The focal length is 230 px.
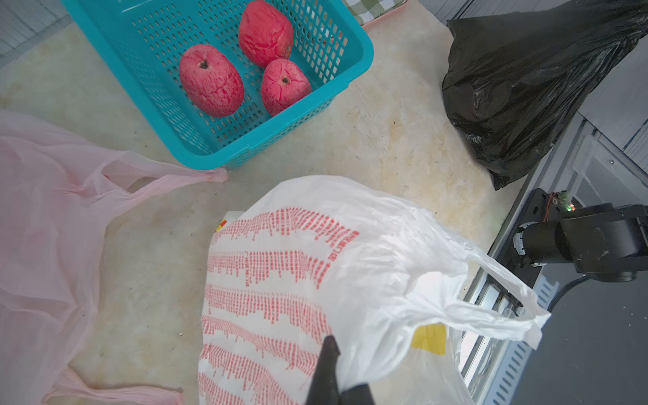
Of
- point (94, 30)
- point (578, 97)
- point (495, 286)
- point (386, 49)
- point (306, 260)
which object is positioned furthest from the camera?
point (386, 49)

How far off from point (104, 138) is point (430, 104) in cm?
50.2

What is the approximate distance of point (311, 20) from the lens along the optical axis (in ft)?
1.001

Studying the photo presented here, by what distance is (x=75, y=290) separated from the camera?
0.249m

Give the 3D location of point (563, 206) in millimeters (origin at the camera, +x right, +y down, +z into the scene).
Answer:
(413, -10, 401)

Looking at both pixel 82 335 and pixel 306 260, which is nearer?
pixel 306 260

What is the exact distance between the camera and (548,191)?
41.3 cm

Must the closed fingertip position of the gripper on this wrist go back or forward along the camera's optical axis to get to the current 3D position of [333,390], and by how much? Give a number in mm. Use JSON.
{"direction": "back", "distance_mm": 31}

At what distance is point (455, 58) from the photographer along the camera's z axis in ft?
1.235

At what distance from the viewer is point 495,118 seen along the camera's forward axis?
14.23 inches

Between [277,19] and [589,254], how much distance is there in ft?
1.580

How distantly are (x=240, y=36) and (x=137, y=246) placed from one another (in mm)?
288

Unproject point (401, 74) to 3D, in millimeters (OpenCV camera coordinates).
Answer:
(130, -232, 411)

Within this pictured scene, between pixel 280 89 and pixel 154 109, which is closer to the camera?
pixel 154 109

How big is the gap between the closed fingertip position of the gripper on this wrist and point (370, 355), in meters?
0.017

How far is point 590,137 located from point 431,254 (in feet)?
1.926

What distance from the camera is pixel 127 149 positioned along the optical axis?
302mm

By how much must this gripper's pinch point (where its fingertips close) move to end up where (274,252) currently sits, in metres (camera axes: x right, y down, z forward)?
(-0.038, -0.023, 0.061)

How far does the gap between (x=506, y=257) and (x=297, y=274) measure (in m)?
0.390

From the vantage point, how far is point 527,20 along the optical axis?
11.07 inches

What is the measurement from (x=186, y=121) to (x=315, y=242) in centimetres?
26.8

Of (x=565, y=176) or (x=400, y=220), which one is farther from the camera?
(x=565, y=176)

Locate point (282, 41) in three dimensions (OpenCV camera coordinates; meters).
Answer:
(-0.064, -0.216, 0.306)

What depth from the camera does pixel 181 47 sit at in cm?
33.5

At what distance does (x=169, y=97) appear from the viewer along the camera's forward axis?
29.9cm

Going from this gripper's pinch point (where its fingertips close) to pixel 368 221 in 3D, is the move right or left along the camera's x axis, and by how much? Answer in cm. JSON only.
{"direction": "right", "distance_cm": 2.3}

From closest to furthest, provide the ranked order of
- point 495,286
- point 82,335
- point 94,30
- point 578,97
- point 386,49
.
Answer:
point 94,30 < point 82,335 < point 578,97 < point 495,286 < point 386,49
